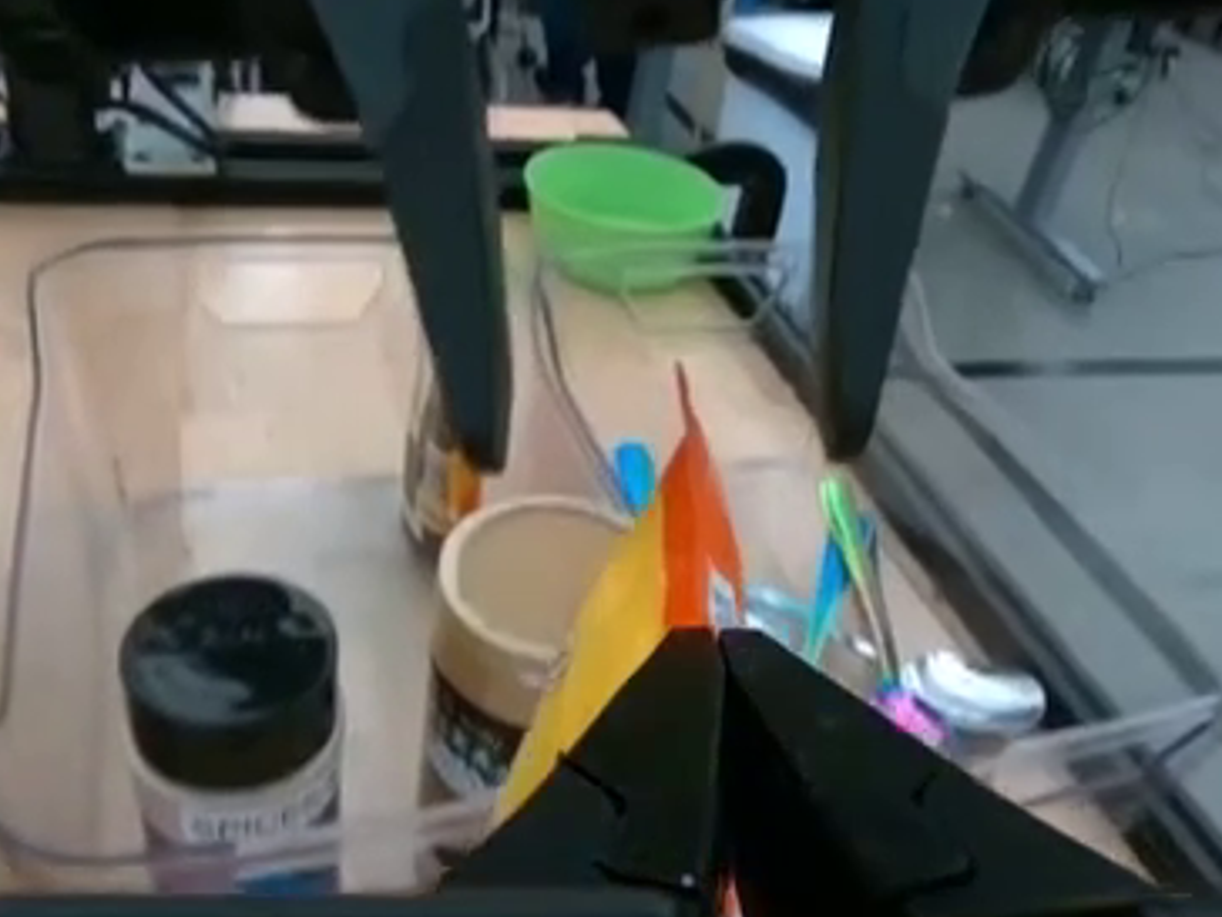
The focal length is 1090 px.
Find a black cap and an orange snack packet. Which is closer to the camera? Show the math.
Black cap: pixel (233, 643), depth: about 23.0 cm
Orange snack packet: pixel (673, 576), depth: about 12.0 cm
Comparison: 12.0 < 23.0
Answer: orange snack packet
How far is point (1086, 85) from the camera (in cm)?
281.8
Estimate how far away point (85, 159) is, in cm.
61.1
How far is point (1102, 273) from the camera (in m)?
2.919
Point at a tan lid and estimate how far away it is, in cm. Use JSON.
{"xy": [522, 559], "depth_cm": 26.9}
